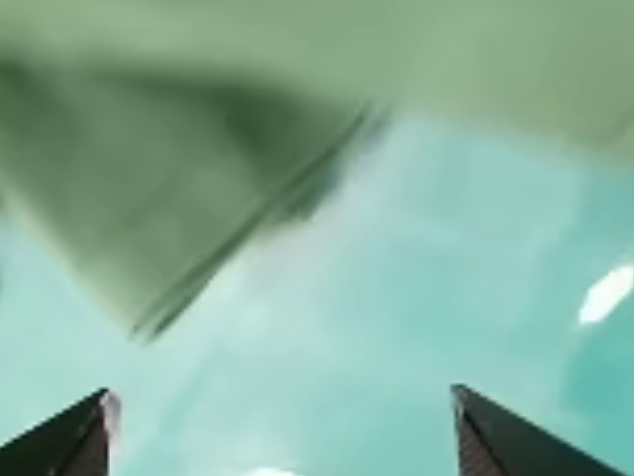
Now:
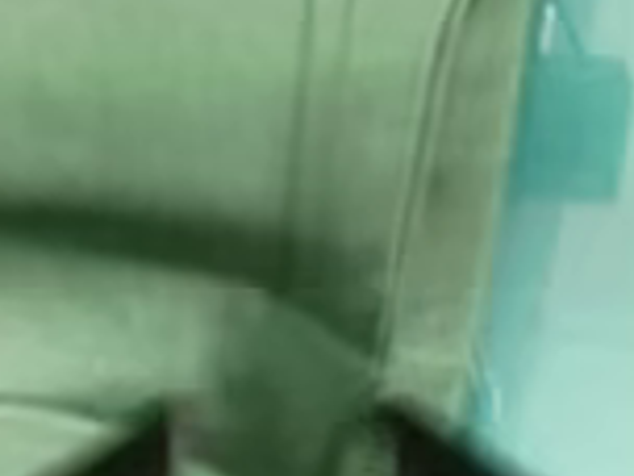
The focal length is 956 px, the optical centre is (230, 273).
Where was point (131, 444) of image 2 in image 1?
on the gripper
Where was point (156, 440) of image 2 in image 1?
on the gripper
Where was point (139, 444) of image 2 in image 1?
on the gripper
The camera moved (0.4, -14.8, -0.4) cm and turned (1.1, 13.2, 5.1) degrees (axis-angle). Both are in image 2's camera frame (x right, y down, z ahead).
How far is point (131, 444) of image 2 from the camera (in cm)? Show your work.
Match in image 1: it moves with the camera, so can't triangulate
Depth ≈ 13.9 cm
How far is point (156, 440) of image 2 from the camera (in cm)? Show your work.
Match in image 1: it moves with the camera, so can't triangulate
Depth ≈ 14.5 cm
